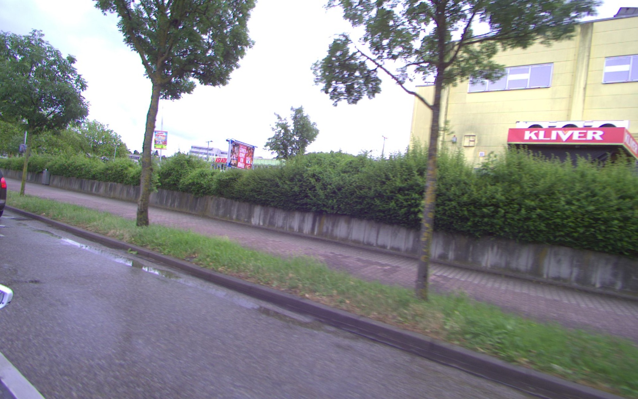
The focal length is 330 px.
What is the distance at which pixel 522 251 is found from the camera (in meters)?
9.16

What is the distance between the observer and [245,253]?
708cm

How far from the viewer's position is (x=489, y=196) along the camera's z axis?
9192 millimetres

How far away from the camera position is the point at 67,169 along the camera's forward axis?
23.9 metres

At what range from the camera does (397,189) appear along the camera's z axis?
34.6 ft

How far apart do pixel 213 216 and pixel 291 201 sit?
4924 millimetres

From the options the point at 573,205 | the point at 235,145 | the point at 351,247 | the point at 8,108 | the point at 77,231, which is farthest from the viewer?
the point at 235,145

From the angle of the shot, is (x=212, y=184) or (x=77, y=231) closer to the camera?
(x=77, y=231)

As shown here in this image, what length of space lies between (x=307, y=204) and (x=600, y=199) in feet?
28.8

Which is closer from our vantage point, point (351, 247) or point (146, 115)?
point (146, 115)

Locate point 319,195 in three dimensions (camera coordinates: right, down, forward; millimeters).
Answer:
(-54, -475, 12297)

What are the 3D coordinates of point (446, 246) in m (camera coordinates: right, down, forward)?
(3.93, 1.13, 10.22)

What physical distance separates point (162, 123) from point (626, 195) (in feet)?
66.6

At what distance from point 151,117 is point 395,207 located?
751 cm

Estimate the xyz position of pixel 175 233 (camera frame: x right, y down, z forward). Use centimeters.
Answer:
(-360, 61, 816)

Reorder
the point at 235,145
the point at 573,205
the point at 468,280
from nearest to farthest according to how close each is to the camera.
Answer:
the point at 468,280 → the point at 573,205 → the point at 235,145

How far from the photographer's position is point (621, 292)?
804 cm

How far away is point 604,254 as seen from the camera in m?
8.27

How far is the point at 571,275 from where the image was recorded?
28.2 ft

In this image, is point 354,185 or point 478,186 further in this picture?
point 354,185

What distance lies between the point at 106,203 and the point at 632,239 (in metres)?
20.8

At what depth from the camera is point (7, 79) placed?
12.7 m

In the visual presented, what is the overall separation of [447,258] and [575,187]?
3.74 metres
